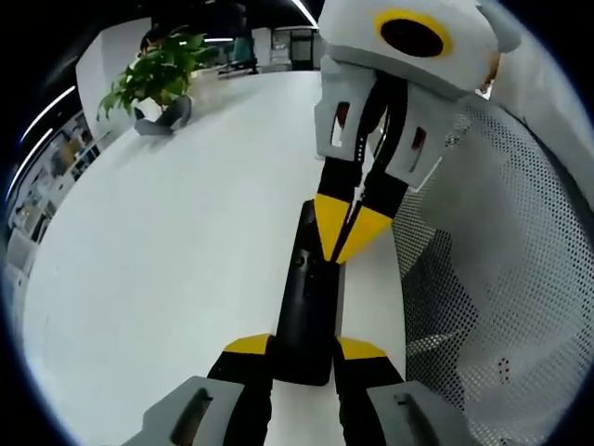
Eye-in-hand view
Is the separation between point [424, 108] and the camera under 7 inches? Yes
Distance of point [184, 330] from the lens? 12 centimetres
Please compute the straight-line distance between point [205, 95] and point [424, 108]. 56 centimetres
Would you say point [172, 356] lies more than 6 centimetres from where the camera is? Yes
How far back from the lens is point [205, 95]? 38 centimetres
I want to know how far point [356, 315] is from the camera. 14 centimetres
